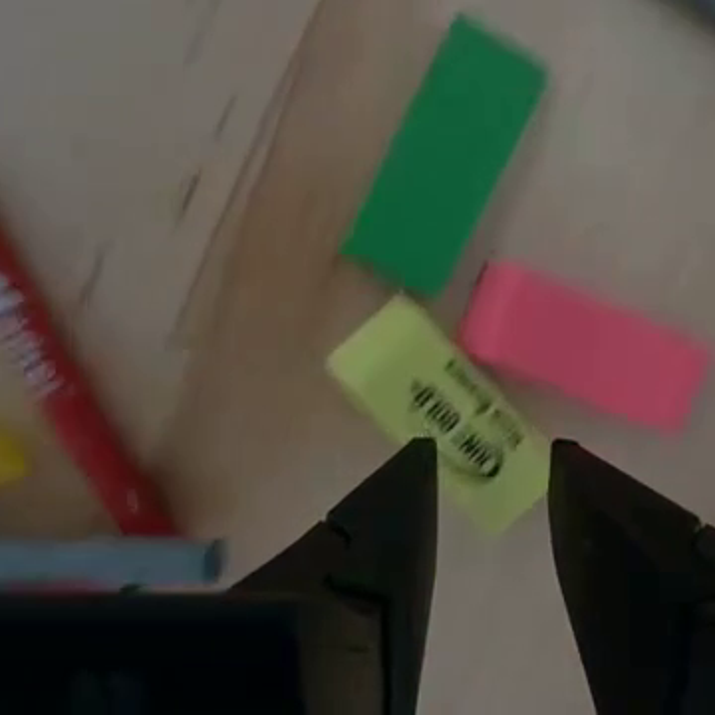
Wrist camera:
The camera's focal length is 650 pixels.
What's the depth to the red crayon? Answer in a sentence.
Answer: Seen from the camera, the red crayon lies at a depth of 11.1 centimetres.
how much sideways and how much vertical for the gripper to target the red crayon
Answer in a sentence.
Answer: To center the red crayon on the tool axis, the gripper moves 8.3 centimetres to the left and 1.8 centimetres up.
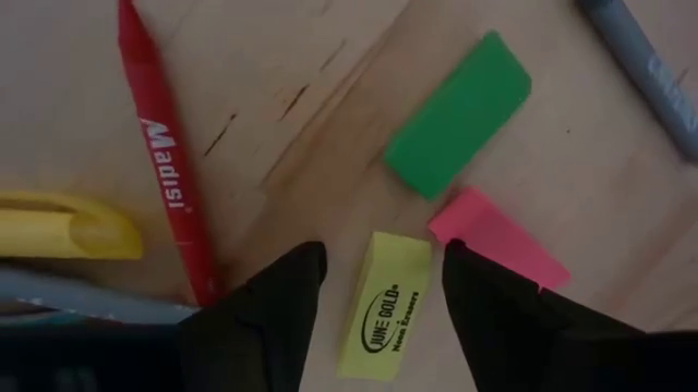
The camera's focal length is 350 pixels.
What's the depth to the red pen @ (164,163)? Answer in a sentence.
Answer: Seen from the camera, the red pen @ (164,163) lies at a depth of 7.4 centimetres.
how much sideways and how much vertical for the gripper to target the grey pen @ (645,65)
Answer in a sentence.
Answer: To center the grey pen @ (645,65) on the tool axis, the gripper moves 6.6 centimetres to the right and 5.7 centimetres up.
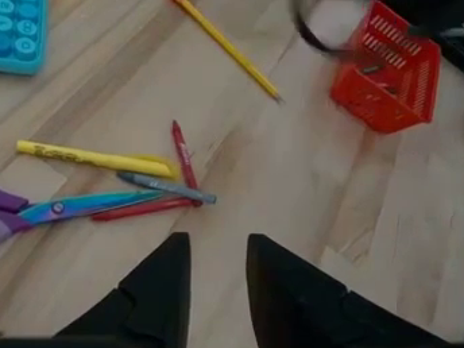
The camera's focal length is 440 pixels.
What's the depth to the yellow crayon @ (95,158)? Answer in a sentence.
Answer: Seen from the camera, the yellow crayon @ (95,158) lies at a depth of 36.5 centimetres.
how much sideways and how much vertical for the gripper to target the pencil @ (224,42)
Answer in a sentence.
Answer: To center the pencil @ (224,42) on the tool axis, the gripper moves 3.4 centimetres to the right and 3.6 centimetres up.
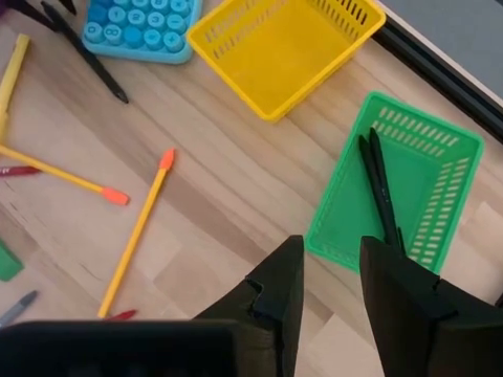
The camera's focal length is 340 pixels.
What's the depth to the green bin @ (447,182)? Answer in a sentence.
Answer: Seen from the camera, the green bin @ (447,182) lies at a depth of 32.4 centimetres.
